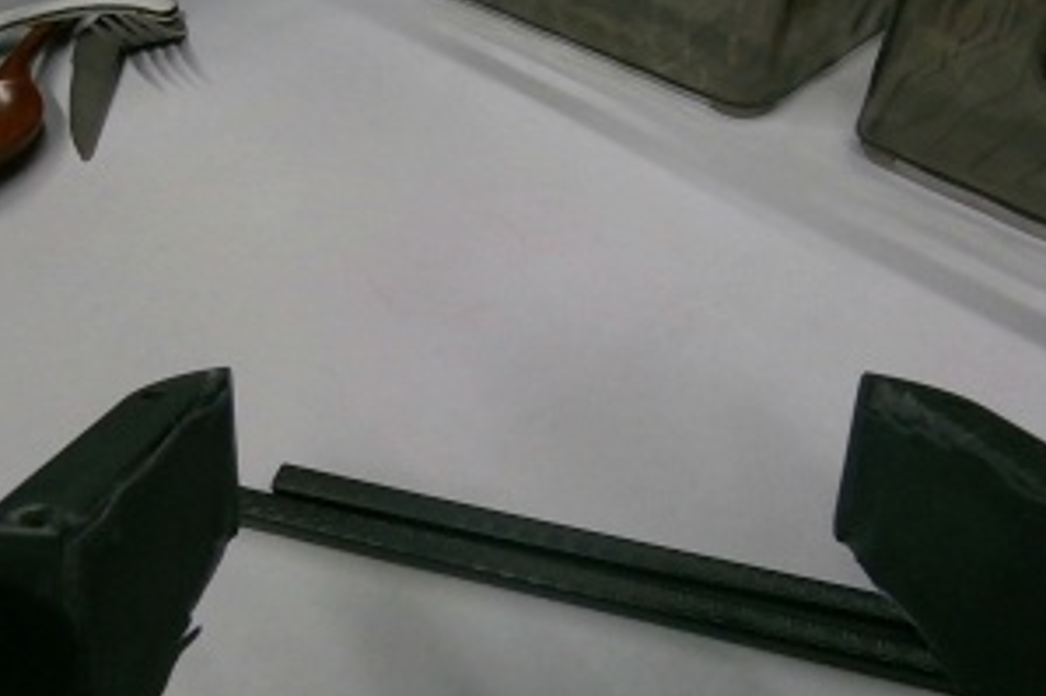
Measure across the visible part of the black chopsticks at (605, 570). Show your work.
True span ≈ 1.3 cm
Opposite edges: (597, 607), (614, 535)
Apparent span = √((614 − 597)² + (607 − 535)²) = 74 px
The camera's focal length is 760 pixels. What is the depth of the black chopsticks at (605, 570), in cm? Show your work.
Distance = focal length × true span ÷ apparent span = 760 × 1.3 ÷ 74 = 13.4 cm
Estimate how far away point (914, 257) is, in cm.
17.1
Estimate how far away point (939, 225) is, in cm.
17.6
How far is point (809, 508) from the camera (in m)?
0.135
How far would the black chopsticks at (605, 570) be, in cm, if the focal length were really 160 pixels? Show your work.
Distance = focal length × true span ÷ apparent span = 160 × 1.3 ÷ 74 = 2.8 cm
